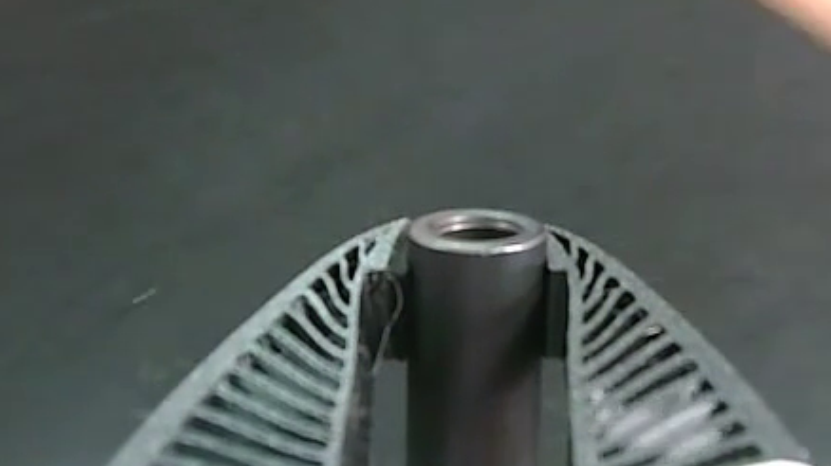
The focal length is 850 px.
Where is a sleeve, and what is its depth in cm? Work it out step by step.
Pixel: (477, 360)
Endpoints: (405, 352), (543, 357)
Apparent size = √((543 − 405)² + (357 − 352)²) = 138 px
True size ≈ 2.0 cm
Depth = focal length × true size / apparent size = 850 × 2.0 / 138 = 12.3 cm
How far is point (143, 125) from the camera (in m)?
0.31
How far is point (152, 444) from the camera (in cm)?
8.6
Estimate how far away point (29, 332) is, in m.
0.24
